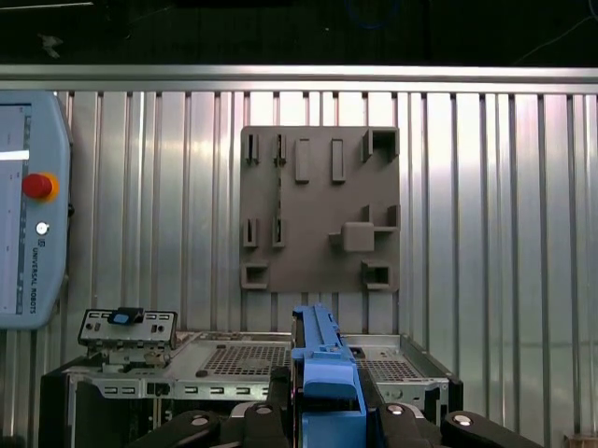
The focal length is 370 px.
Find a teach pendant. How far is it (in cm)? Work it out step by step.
Location: (27, 244)
Edges: (35, 91), (35, 329)
Apparent size = 329 - 91 = 238 px
Real size ≈ 29.3 cm
Distance from the camera = focal length * real size / apparent size = 370 * 29.3 / 238 = 45.6 cm
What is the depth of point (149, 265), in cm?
48.5
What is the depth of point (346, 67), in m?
0.50
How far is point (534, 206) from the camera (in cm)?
49.3
